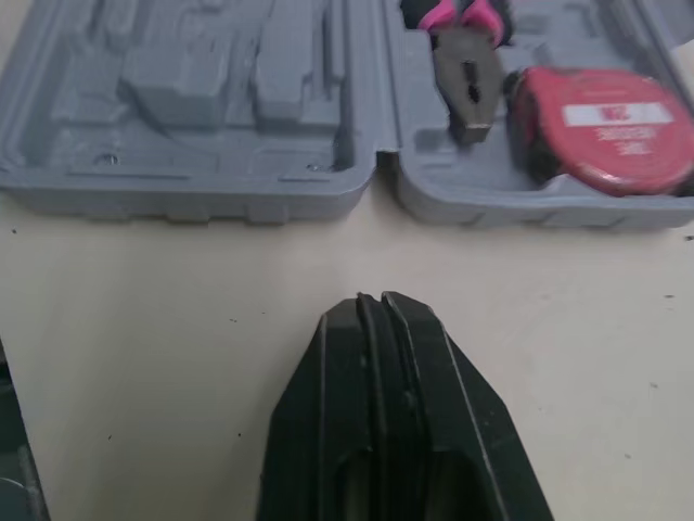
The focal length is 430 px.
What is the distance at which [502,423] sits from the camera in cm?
6.1

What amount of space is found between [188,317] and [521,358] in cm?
9.3

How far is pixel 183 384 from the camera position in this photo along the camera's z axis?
0.110m

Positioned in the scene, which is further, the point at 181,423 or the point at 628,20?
the point at 628,20

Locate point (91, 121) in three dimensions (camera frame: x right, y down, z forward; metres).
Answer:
(-0.081, -0.046, 0.134)

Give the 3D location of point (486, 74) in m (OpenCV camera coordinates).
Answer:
(0.050, -0.068, 0.151)

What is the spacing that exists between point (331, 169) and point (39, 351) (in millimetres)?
95

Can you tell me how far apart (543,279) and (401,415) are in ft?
0.290

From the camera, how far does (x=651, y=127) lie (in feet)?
0.449

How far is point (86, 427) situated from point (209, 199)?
6.5 centimetres

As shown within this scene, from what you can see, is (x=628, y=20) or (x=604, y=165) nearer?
(x=604, y=165)

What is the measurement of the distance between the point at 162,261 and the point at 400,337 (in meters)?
0.082

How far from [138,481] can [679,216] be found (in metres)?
0.171

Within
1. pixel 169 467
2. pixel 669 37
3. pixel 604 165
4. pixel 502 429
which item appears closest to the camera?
pixel 502 429

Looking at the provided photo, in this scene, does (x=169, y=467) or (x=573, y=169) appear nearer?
(x=169, y=467)

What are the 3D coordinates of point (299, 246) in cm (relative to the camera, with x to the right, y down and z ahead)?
(-1.4, -0.5, 12.8)

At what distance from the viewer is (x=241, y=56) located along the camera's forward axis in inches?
5.96

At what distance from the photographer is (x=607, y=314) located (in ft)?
0.415

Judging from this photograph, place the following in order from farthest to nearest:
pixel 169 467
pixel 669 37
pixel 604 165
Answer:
pixel 669 37 → pixel 604 165 → pixel 169 467

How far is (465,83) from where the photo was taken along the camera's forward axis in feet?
0.482

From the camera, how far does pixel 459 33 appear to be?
0.160 meters

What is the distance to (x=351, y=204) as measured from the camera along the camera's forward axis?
5.07 inches

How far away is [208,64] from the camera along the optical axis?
0.141 m
